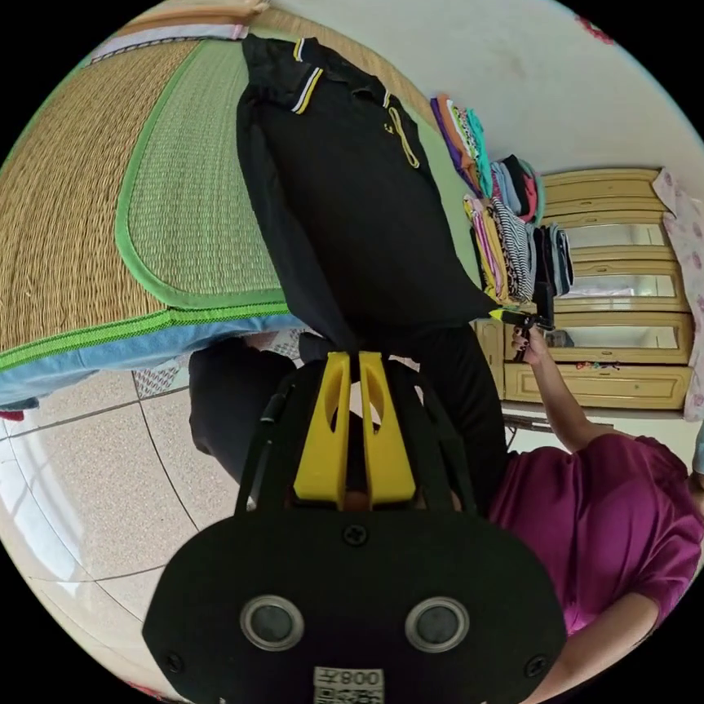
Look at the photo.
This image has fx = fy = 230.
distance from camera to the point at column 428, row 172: 60 cm
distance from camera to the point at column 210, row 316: 23 cm
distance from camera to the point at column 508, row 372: 184 cm
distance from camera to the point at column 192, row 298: 22 cm
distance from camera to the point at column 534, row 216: 114 cm
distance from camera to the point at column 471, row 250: 83 cm
